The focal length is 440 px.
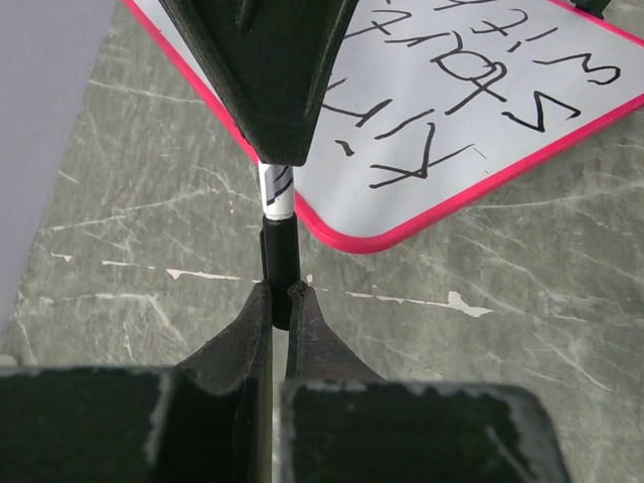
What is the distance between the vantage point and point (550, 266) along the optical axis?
307 mm

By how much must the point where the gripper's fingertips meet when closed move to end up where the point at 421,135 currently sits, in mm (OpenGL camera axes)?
(64, 75, -85)

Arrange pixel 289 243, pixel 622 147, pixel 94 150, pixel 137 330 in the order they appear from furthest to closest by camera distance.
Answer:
pixel 94 150, pixel 137 330, pixel 622 147, pixel 289 243

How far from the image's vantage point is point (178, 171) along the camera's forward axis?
0.50m

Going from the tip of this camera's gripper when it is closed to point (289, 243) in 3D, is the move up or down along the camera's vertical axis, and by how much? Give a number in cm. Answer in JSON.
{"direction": "up", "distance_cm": 1.8}

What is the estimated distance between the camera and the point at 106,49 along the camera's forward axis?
0.66 metres

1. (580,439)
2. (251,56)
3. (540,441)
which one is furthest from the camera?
(580,439)

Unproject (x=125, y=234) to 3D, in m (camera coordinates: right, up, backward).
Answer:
(-0.236, 0.008, -0.513)

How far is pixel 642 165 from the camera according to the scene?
300 millimetres

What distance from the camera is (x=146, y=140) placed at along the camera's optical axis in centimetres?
54.7

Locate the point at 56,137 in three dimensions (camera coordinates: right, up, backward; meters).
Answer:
(-0.389, 0.153, -0.621)

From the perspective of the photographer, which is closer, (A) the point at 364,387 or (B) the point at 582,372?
(A) the point at 364,387

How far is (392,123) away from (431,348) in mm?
173

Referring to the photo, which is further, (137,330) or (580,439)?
(137,330)

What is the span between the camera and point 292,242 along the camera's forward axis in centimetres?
13.6

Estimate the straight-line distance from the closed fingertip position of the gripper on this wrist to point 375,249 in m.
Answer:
0.06

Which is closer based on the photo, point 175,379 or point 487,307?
point 175,379

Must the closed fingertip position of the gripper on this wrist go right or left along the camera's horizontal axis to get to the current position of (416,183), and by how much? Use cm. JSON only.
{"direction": "right", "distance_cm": 5.6}

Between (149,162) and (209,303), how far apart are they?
21.7 cm

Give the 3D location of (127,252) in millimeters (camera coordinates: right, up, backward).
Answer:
(-229, -12, -502)

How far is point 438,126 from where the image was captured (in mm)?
239

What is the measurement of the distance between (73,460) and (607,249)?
1.107 feet

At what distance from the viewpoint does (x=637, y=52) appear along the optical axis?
291mm

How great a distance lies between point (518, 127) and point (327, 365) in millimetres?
210

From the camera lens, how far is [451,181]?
213mm

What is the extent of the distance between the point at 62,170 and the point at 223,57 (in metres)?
0.63

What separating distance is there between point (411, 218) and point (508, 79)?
0.444ft
